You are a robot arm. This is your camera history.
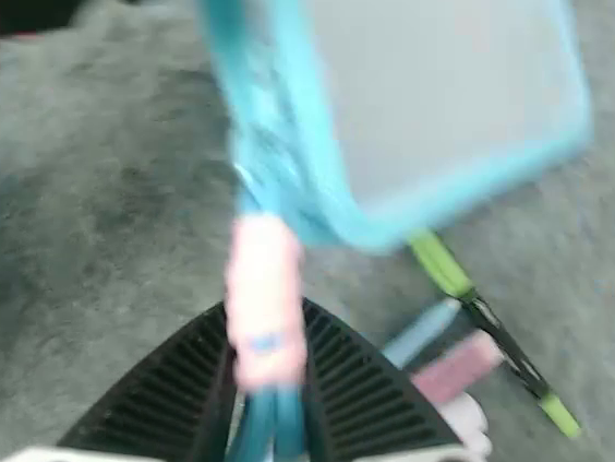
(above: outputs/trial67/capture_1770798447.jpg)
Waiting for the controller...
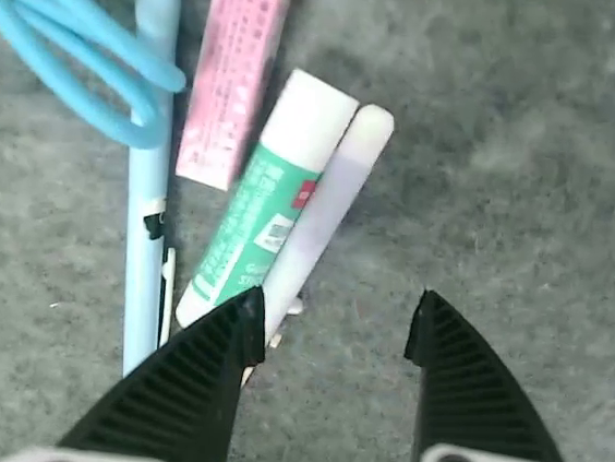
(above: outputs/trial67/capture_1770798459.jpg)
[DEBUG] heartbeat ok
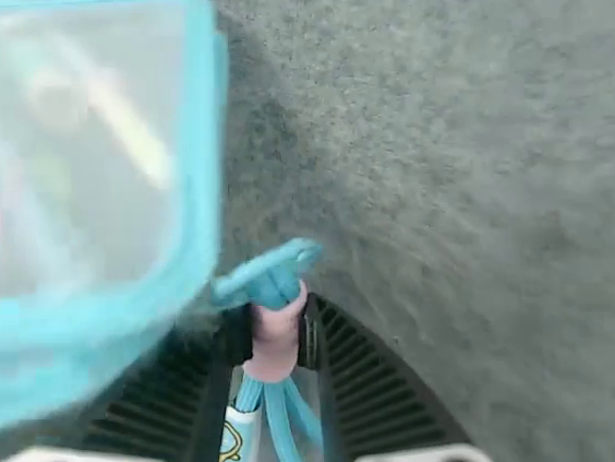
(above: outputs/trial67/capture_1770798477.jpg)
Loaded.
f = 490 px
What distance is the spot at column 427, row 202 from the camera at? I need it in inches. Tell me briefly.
Close to 8.1 inches.

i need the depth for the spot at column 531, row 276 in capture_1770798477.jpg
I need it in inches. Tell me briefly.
Somewhere near 7.5 inches.

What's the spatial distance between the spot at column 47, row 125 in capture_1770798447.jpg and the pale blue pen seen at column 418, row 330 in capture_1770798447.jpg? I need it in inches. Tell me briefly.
Just about 8.6 inches.

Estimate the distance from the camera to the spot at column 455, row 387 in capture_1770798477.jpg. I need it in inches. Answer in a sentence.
I'd say 6.9 inches.

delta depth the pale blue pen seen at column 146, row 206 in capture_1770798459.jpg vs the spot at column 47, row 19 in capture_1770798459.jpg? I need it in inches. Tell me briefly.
Roughly 1.0 inches farther from the camera.

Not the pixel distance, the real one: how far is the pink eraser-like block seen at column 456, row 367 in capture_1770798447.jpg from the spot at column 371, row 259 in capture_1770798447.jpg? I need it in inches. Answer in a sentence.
It comes to 2.7 inches.

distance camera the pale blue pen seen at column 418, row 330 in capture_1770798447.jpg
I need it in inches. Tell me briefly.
10.0 inches.

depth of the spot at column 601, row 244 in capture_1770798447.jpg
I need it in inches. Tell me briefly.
Around 10.6 inches.

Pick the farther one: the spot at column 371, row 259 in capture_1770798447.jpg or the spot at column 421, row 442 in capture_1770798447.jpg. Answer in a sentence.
The spot at column 371, row 259 in capture_1770798447.jpg is deeper.

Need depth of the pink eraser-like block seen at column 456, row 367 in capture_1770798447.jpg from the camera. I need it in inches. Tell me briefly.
Around 9.9 inches.

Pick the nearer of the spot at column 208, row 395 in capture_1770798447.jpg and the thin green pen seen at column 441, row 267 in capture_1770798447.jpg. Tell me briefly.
The spot at column 208, row 395 in capture_1770798447.jpg, it seems.

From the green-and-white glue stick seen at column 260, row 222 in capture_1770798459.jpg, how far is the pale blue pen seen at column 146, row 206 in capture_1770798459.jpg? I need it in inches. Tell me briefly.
Roughly 1.5 inches.

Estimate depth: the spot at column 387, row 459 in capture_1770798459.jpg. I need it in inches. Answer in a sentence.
It's about 7.7 inches away.

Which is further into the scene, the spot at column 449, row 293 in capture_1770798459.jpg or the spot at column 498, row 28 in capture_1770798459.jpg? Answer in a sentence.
It would be the spot at column 449, row 293 in capture_1770798459.jpg.

